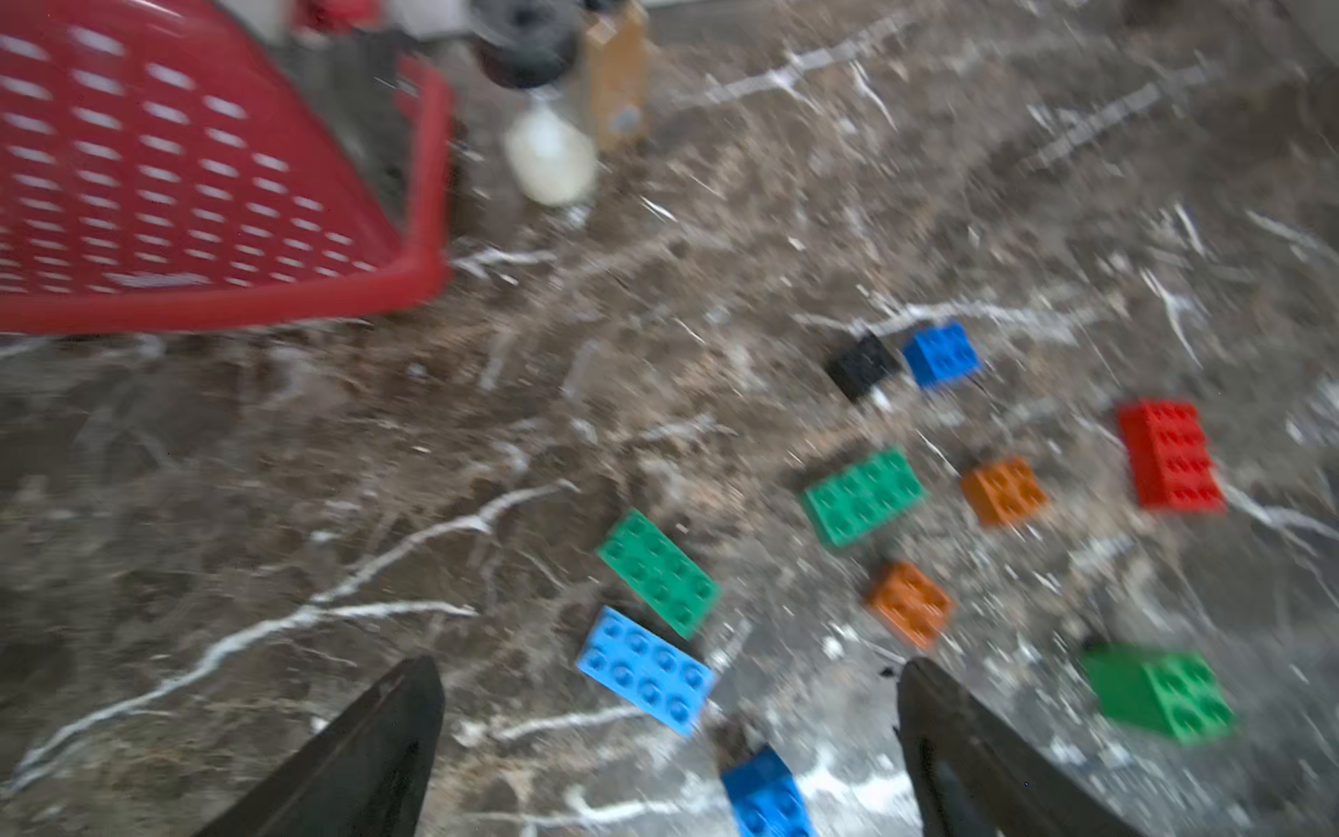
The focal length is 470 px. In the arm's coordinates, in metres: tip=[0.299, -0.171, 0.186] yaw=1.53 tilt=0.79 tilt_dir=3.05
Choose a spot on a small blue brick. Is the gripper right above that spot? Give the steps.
Small blue brick: pixel (639, 667)
Spot straight below the gripper: (646, 618)
Offset right in the picture ≈ -0.004 m
Offset up in the picture ≈ -0.021 m
Picture right, in the arm's axes = (cos(yaw), sin(yaw)) = (cos(1.53), sin(1.53)) = (0.041, 0.999)
Picture up, in the arm's axes = (-sin(yaw), cos(yaw)) = (-0.999, 0.041)
Move = offset right × picture right + offset up × picture up = -0.004 × (0.041, 0.999) + (-0.021) × (-0.999, 0.041) = (0.021, -0.005) m
Goal = tip + move = (0.299, -0.171) + (0.021, -0.005) = (0.320, -0.176) m
Distance to move = √(0.021² + (-0.005)²) = 0.022 m
Lined up (within 0.02 m)? 0.022 ≥ 0.02, so no
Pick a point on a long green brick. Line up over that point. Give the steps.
Long green brick: pixel (876, 489)
Spot straight below the gripper: (646, 618)
Offset right in the picture ≈ 0.133 m
Offset up in the picture ≈ 0.065 m
Picture right, in the arm's axes = (cos(yaw), sin(yaw)) = (cos(1.53), sin(1.53)) = (0.041, 0.999)
Picture up, in the arm's axes = (-sin(yaw), cos(yaw)) = (-0.999, 0.041)
Move = offset right × picture right + offset up × picture up = 0.133 × (0.041, 0.999) + 0.065 × (-0.999, 0.041) = (-0.059, 0.136) m
Goal = tip + move = (0.299, -0.171) + (-0.059, 0.136) = (0.240, -0.035) m
Distance to move = √((-0.059)² + 0.136²) = 0.148 m
Lined up to begin with (within 0.02 m)? 0.148 ≥ 0.02, so no
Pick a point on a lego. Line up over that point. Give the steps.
Lego: pixel (644, 556)
Spot straight below the gripper: (646, 618)
Offset right in the picture ≈ -0.002 m
Offset up in the picture ≈ 0.031 m
Picture right, in the arm's axes = (cos(yaw), sin(yaw)) = (cos(1.53), sin(1.53)) = (0.041, 0.999)
Picture up, in the arm's axes = (-sin(yaw), cos(yaw)) = (-0.999, 0.041)
Move = offset right × picture right + offset up × picture up = -0.002 × (0.041, 0.999) + 0.031 × (-0.999, 0.041) = (-0.031, -0.001) m
Goal = tip + move = (0.299, -0.171) + (-0.031, -0.001) = (0.268, -0.172) m
Distance to move = √((-0.031)² + (-0.001)²) = 0.031 m
Lined up to begin with (within 0.02 m)? 0.031 ≥ 0.02, so no
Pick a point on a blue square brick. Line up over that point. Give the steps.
Blue square brick: pixel (769, 809)
Spot straight below the gripper: (646, 618)
Offset right in the picture ≈ 0.055 m
Offset up in the picture ≈ -0.073 m
Picture right, in the arm's axes = (cos(yaw), sin(yaw)) = (cos(1.53), sin(1.53)) = (0.041, 0.999)
Picture up, in the arm's axes = (-sin(yaw), cos(yaw)) = (-0.999, 0.041)
Move = offset right × picture right + offset up × picture up = 0.055 × (0.041, 0.999) + (-0.073) × (-0.999, 0.041) = (0.075, 0.052) m
Goal = tip + move = (0.299, -0.171) + (0.075, 0.052) = (0.374, -0.119) m
Distance to move = √(0.075² + 0.052²) = 0.091 m
Lined up to begin with (within 0.02 m)? 0.091 ≥ 0.02, so no
